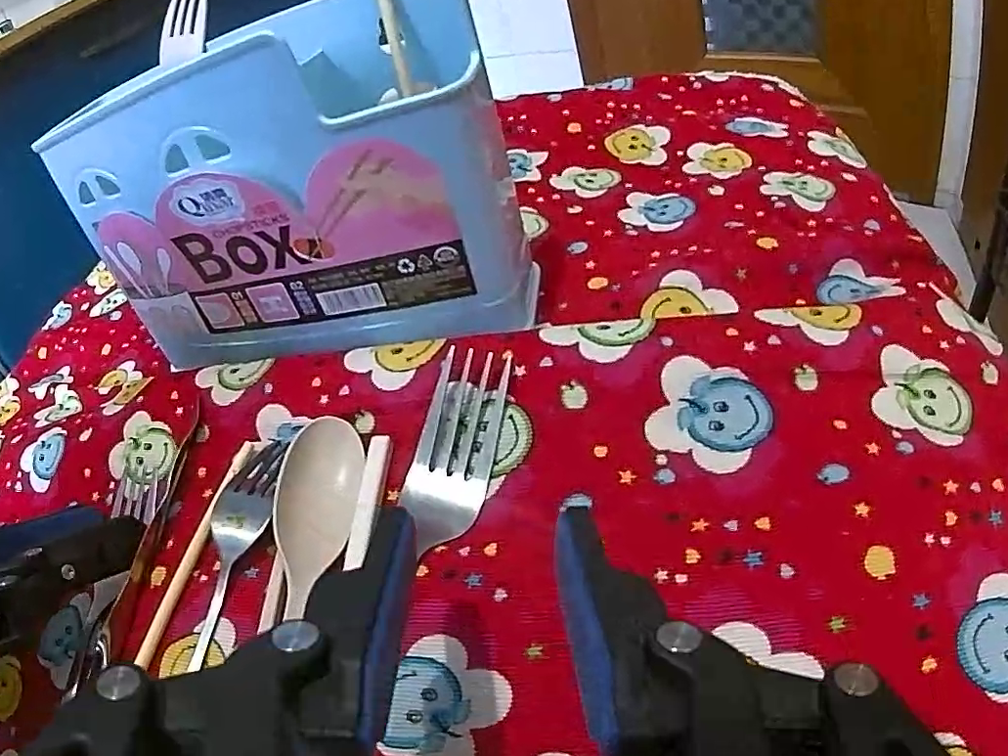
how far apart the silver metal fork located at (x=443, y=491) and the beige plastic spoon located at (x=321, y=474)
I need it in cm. ~4.2 cm
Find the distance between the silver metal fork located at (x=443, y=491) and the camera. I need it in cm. Maybe 18.2 cm.
